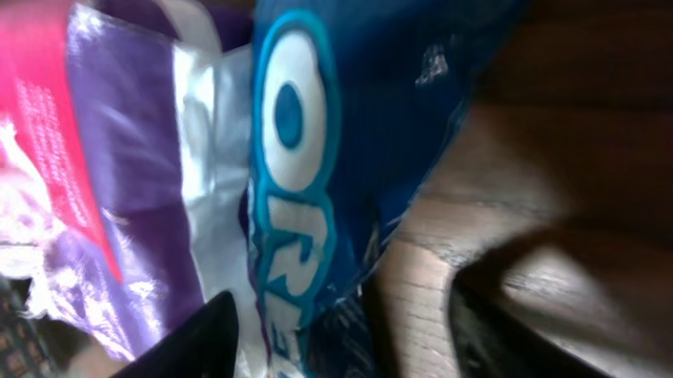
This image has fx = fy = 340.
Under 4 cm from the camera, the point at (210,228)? no
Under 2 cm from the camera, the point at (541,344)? no
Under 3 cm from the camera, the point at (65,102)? no
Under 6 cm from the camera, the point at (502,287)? no
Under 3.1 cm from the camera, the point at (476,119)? no
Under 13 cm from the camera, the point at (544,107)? yes
